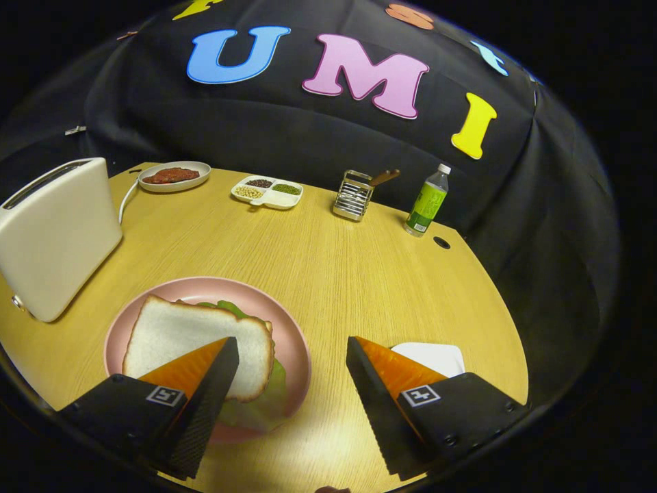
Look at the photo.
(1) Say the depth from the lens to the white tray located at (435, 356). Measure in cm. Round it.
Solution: 23
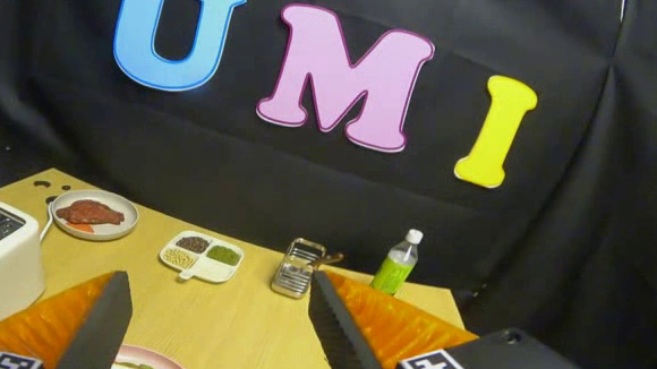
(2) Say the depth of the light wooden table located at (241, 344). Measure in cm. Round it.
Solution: 53
